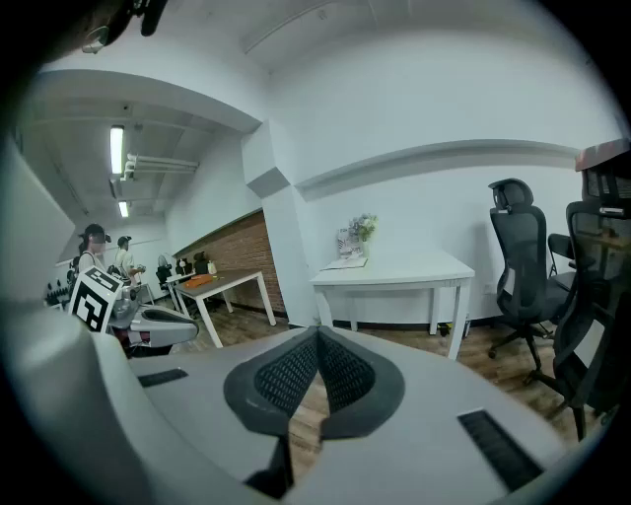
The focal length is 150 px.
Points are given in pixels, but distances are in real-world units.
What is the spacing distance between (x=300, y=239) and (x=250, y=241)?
98.9 centimetres

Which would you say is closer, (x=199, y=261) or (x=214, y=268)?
(x=214, y=268)

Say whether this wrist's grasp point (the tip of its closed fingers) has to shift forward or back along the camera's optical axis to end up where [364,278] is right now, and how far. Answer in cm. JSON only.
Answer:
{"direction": "forward", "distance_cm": 59.3}

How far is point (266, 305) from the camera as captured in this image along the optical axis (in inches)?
67.35

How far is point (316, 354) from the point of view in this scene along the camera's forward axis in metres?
0.099

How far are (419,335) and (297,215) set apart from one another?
4.953ft

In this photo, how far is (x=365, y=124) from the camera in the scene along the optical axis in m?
0.875

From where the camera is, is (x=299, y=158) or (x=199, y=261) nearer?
(x=299, y=158)

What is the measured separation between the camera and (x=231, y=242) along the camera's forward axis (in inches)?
85.17

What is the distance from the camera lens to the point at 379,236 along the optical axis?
1.157m

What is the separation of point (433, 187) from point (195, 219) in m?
3.657

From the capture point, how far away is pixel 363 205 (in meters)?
1.169

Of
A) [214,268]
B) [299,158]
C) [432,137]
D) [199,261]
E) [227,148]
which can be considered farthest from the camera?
[199,261]

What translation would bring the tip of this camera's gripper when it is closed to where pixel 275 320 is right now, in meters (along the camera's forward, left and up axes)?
(1.788, 0.573, -0.871)

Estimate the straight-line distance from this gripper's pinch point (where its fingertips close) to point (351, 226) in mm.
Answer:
1019

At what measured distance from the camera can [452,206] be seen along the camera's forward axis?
0.853 meters

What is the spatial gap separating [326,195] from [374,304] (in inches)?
42.65

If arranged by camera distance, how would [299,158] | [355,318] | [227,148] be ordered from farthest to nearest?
[227,148]
[355,318]
[299,158]

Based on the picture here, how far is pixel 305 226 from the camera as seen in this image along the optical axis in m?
1.346

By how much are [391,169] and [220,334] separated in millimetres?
2666

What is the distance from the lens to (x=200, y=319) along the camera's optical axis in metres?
2.148

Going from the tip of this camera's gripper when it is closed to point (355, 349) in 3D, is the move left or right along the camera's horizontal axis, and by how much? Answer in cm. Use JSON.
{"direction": "right", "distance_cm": 2.9}

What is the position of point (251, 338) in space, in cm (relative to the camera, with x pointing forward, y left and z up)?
(152.6, 77.7, -101.5)

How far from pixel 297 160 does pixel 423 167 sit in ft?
3.387

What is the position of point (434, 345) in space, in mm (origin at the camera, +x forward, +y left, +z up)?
(890, -927, -743)

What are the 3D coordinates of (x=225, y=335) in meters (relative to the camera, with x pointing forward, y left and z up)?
(1.624, 1.218, -1.095)
